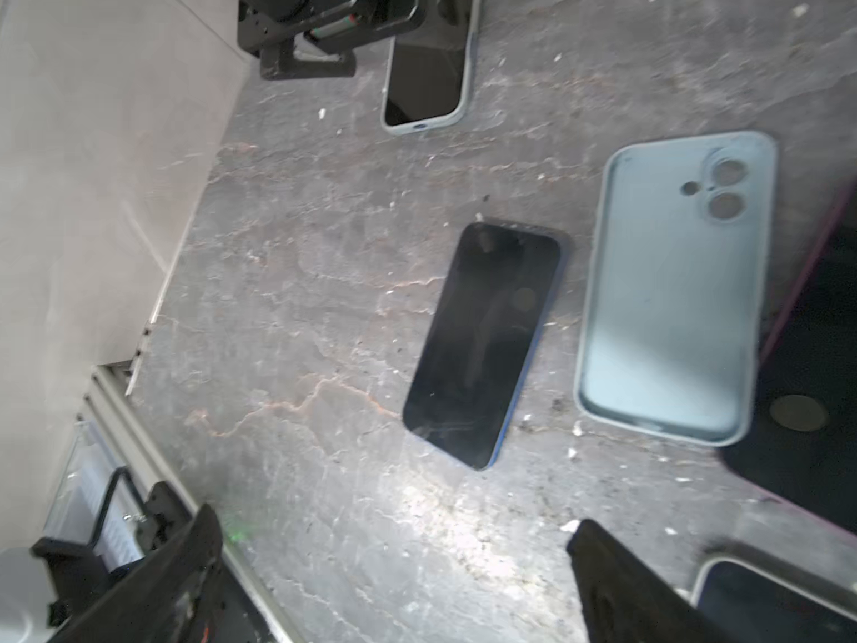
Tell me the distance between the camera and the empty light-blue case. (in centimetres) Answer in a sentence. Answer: The estimated depth of the empty light-blue case from the camera is 20.7 cm.
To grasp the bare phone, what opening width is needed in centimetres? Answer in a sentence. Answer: To grasp the bare phone, the gripper must open about 7.1 cm.
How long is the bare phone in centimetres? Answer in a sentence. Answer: The actual length of the bare phone is close to 15.0 cm.
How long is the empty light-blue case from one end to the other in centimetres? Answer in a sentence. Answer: From one end to the other, the empty light-blue case is roughly 15.8 cm.
